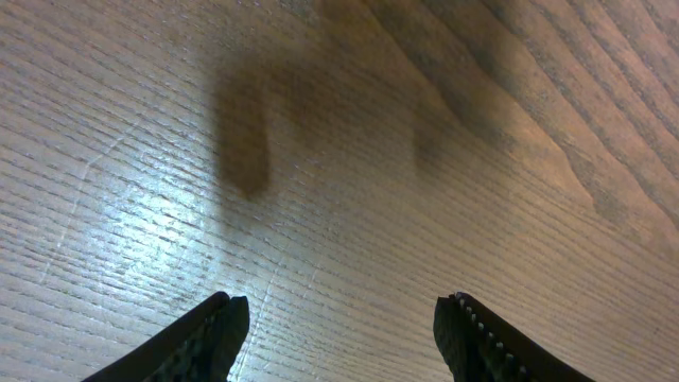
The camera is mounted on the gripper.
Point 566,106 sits 14.2 centimeters from the camera.
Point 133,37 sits 10.3 centimeters from the camera.
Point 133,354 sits 6.1 centimeters from the camera.
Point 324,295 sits 14.2 centimeters from the camera.
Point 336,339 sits 15.0 centimeters from the camera.
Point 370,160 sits 13.0 centimeters from the camera.
